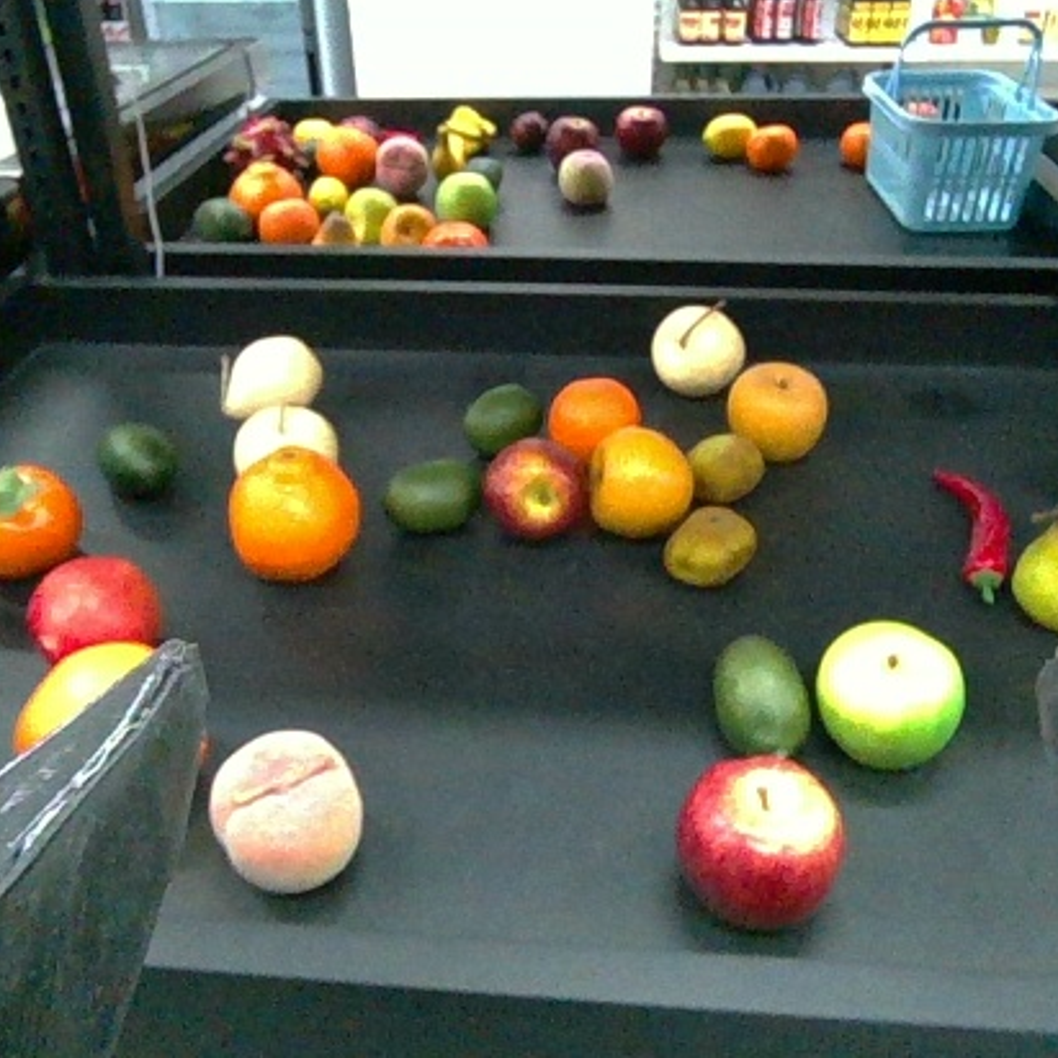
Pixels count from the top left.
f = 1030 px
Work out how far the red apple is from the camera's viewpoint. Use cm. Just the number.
48.9
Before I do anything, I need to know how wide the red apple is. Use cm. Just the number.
8.1
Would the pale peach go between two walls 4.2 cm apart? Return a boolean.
false
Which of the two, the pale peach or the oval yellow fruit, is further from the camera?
oval yellow fruit
